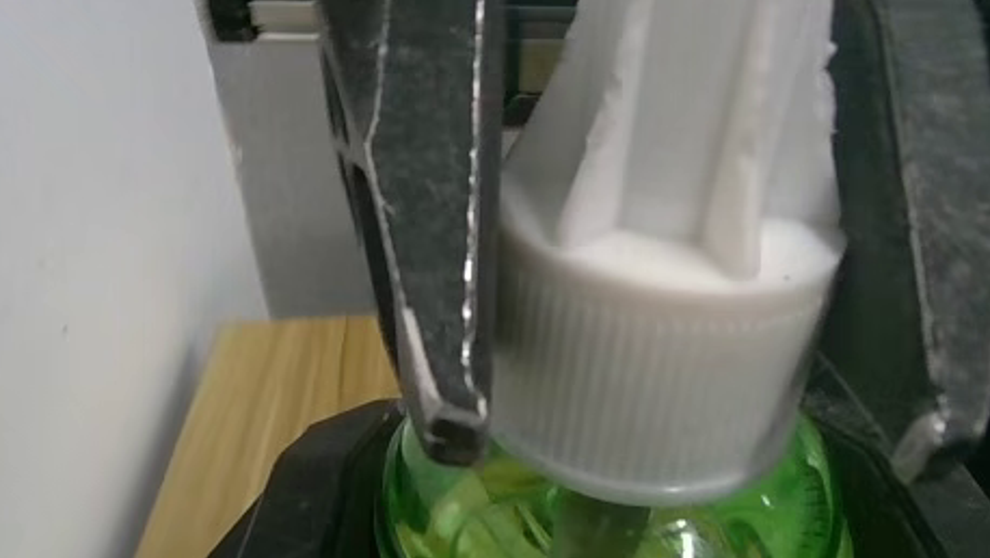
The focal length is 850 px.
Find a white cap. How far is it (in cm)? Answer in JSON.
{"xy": [671, 236], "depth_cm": 5.4}
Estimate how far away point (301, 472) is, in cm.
7.2
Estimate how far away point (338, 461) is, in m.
0.073
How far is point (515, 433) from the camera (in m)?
0.062
